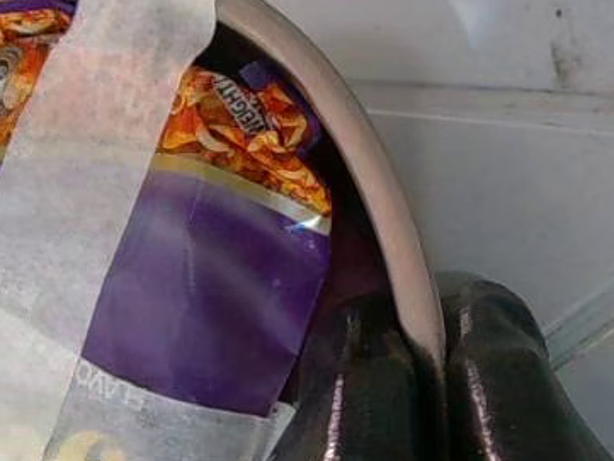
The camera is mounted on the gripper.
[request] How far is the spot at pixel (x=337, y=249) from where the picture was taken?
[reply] 10.5 centimetres.
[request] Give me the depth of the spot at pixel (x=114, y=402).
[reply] 10.7 centimetres.
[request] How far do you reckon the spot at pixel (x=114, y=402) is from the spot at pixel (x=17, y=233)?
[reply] 3.5 centimetres.
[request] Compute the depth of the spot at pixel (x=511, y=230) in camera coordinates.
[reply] 10.7 centimetres.
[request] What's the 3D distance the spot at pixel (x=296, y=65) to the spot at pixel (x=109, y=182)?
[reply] 3.5 centimetres.
